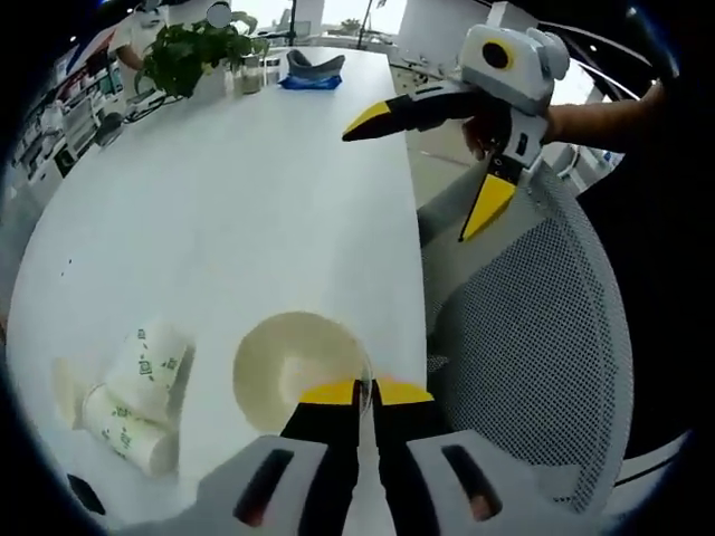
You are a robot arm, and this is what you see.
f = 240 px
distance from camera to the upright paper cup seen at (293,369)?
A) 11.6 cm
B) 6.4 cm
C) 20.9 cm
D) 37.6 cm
A
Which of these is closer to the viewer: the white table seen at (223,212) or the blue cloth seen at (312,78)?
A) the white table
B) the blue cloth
A
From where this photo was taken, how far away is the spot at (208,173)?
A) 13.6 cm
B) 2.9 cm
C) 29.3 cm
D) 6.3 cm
C
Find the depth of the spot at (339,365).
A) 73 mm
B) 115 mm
B
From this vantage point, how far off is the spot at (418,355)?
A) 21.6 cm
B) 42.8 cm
A
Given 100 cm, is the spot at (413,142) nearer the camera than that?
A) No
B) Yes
A
